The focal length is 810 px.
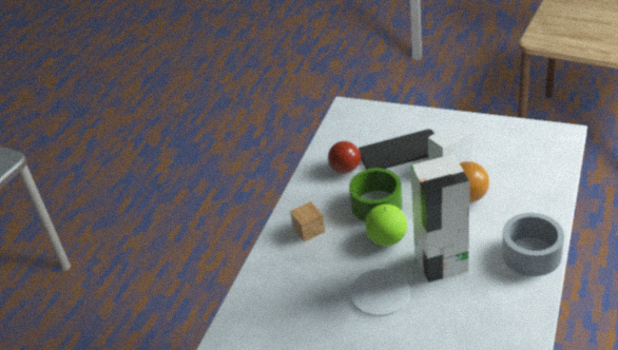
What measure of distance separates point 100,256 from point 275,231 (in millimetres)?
1426

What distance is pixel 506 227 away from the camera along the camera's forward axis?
1291mm

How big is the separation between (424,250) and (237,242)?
146.5 centimetres

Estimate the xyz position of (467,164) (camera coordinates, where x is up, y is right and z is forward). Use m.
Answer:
(0.017, 0.271, 1.376)

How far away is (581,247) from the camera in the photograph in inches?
97.22

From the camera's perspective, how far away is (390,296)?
1.268 metres

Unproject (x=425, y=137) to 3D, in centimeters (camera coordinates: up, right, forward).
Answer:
(7.2, 22.4, 154.9)

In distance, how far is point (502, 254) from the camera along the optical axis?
1.303 meters

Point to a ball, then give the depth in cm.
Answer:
(344, 157), 146.7 cm

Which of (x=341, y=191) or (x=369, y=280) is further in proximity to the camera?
(x=341, y=191)

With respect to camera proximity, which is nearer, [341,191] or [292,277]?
[292,277]

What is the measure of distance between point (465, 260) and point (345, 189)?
292 millimetres

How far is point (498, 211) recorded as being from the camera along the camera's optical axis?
1.387 metres

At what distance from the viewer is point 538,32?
256.9cm

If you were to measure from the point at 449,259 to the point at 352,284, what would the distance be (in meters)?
0.159

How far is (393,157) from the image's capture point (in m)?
1.515

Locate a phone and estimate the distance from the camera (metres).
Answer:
(397,150), 1.530 metres

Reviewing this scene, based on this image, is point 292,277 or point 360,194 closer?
point 292,277

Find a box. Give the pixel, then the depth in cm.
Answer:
[441, 217], 119.9 cm

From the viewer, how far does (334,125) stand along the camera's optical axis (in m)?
1.623
